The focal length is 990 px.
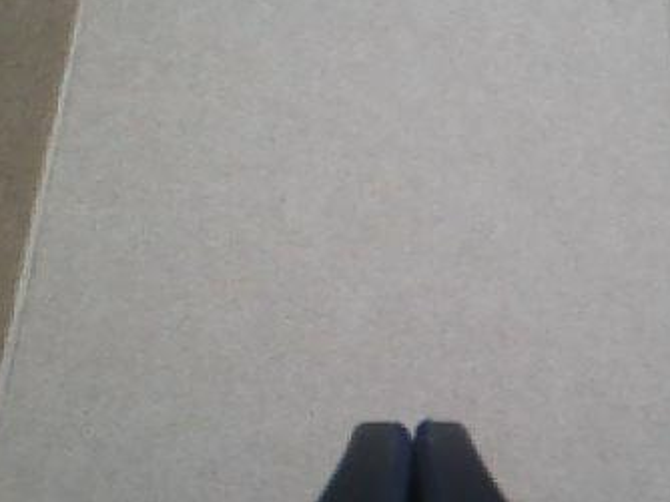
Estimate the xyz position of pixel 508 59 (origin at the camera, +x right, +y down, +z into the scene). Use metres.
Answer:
(0.056, -0.062, 0.316)

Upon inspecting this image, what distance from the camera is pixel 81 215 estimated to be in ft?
1.051

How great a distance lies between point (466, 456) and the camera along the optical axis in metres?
0.107

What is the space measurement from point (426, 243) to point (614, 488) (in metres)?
0.088

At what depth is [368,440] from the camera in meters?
0.112

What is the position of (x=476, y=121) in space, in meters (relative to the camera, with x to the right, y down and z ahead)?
(0.045, -0.041, 0.309)

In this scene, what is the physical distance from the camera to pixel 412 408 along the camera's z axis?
277mm

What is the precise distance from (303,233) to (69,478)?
0.096m

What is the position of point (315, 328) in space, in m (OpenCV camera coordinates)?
(-0.005, 0.023, 0.292)

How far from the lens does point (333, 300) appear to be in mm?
294

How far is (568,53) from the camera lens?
31.3cm

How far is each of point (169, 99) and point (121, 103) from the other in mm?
16

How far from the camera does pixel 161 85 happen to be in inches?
13.19

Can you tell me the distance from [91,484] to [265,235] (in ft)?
0.285

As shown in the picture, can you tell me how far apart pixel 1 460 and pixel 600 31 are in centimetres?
22.3

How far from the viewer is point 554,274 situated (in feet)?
0.936

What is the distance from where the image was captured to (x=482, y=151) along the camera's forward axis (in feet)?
0.999

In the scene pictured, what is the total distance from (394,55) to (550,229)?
8.0cm
